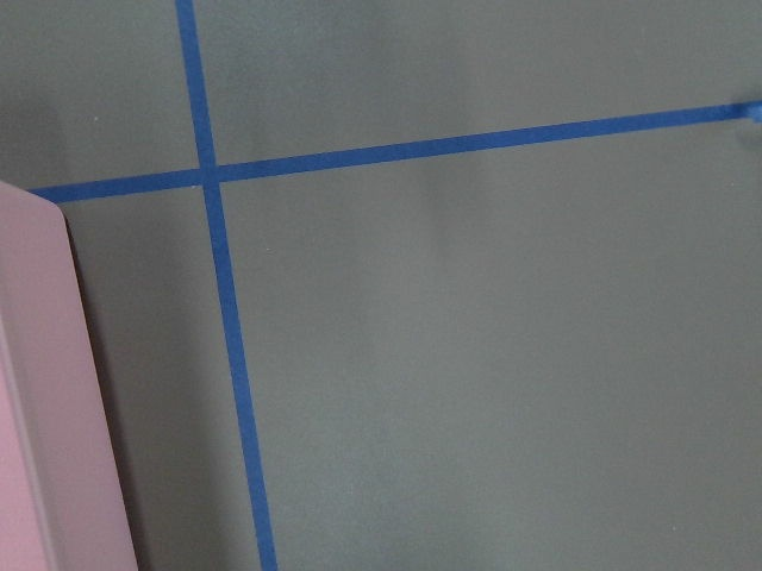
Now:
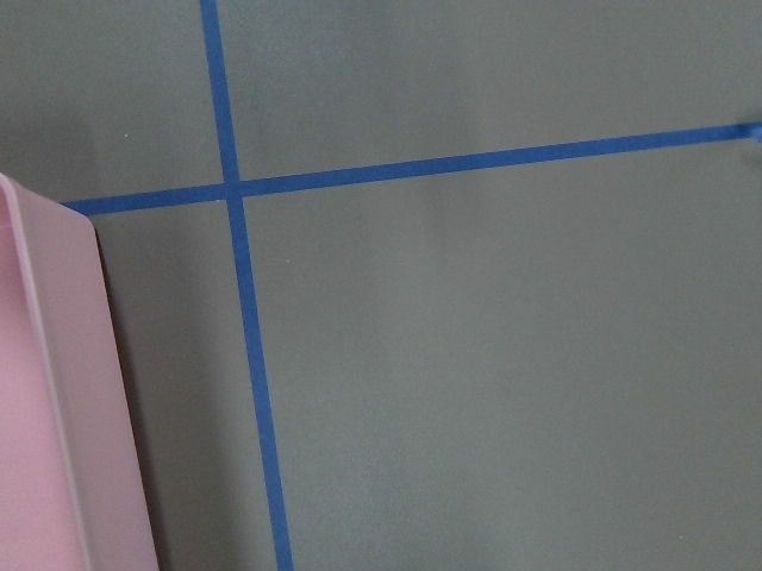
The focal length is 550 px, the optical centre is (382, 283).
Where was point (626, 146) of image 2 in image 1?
[620, 128]
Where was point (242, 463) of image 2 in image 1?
[223, 458]
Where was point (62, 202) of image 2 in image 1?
[29, 190]
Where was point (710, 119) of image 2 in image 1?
[706, 99]
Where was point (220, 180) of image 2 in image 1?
[196, 165]
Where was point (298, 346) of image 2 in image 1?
[279, 338]
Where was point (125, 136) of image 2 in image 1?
[95, 119]
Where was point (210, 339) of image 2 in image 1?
[187, 331]
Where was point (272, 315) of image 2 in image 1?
[252, 306]
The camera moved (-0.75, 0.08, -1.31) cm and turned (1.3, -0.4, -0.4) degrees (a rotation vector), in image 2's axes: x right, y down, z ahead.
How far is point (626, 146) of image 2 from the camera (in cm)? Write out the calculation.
In image 1: (620, 128)
Lens distortion: small
Without the rotation = (620, 128) rotated by (-1.3, 0.4, 0.4) degrees = (624, 143)
Disparity in y = 143 - 146 = -3 px, too small to triangulate
Depth by eye ~ 37.1 cm
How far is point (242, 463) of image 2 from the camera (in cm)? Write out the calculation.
In image 1: (223, 458)
Lens distortion: small
Without the rotation = (223, 458) rotated by (-1.3, 0.4, 0.4) degrees = (225, 470)
Disparity in x = 225 - 242 = -17 px
Pixels from centre = 225 - 382 = -157 px
Depth = (focal length * move right - pixels from centre * move ahead) / disparity = (550 * (-0.75) - (-157) * (-1.31)) / (-17) = (-412.5 - 205.67) / (-17) = -618.17 / (-17) = 36.4 cm
